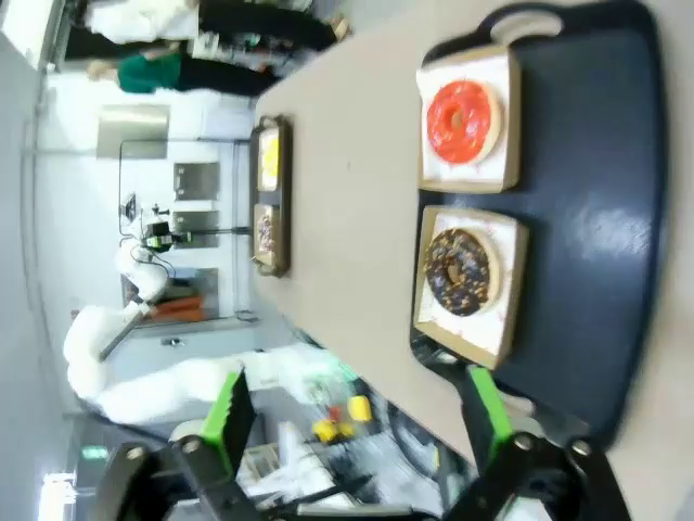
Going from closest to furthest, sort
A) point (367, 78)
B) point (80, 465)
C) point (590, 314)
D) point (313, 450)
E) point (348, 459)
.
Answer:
point (590, 314)
point (367, 78)
point (348, 459)
point (313, 450)
point (80, 465)

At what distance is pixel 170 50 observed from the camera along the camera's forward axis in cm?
220.0

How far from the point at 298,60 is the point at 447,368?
9.755 ft

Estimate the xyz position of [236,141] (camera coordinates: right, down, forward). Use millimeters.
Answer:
(-1242, -1377, 3975)

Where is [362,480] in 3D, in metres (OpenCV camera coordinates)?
(0.024, 0.470, 0.794)

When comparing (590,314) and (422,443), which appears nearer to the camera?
(590,314)

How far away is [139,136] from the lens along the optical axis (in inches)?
137.86

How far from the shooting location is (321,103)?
705 millimetres

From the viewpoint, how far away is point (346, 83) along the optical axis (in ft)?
2.016

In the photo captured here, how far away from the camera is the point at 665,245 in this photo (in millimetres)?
230

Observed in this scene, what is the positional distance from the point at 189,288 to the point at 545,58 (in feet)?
13.736

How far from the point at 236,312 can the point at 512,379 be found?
417.2 centimetres

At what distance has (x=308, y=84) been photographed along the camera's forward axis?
0.754m

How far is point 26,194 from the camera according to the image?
284.0 centimetres

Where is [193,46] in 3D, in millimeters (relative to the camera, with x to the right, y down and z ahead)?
(-1195, -1681, 2470)

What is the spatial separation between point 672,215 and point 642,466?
0.678ft

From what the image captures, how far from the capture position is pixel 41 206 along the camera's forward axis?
311.4 centimetres

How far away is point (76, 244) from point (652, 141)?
172.66 inches

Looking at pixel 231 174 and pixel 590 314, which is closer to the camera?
pixel 590 314

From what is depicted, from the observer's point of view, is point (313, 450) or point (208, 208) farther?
point (208, 208)

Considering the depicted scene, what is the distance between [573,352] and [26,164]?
4316mm

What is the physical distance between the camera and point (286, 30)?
2.048 meters

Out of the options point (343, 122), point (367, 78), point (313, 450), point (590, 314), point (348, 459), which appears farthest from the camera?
point (313, 450)
